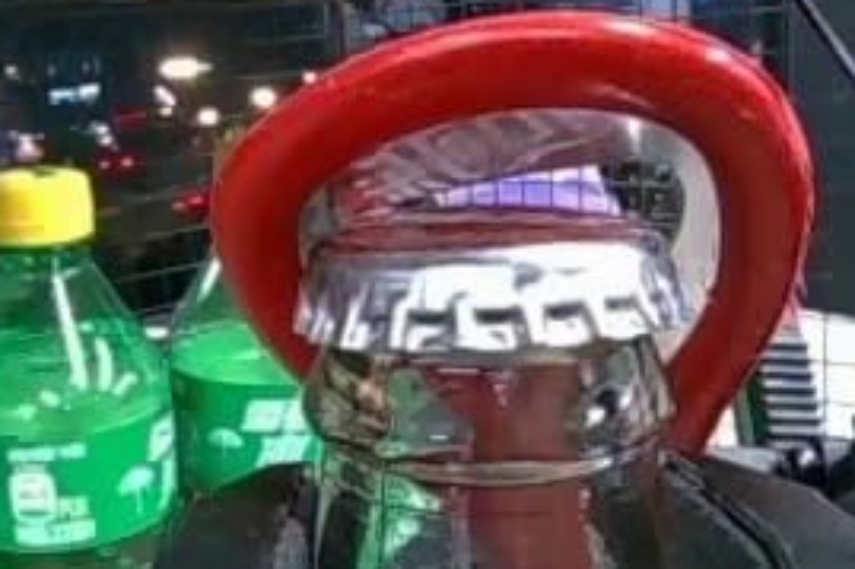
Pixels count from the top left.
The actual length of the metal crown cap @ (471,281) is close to 2.8 centimeters.
